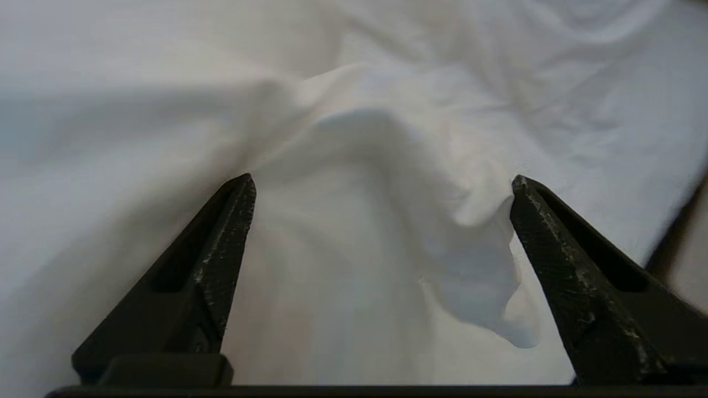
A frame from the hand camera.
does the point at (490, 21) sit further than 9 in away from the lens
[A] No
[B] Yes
B
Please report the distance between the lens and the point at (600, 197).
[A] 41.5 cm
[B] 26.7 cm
A
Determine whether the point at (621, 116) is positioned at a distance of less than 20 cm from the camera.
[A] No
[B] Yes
A
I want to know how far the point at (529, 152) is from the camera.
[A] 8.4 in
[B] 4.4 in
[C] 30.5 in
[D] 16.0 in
D
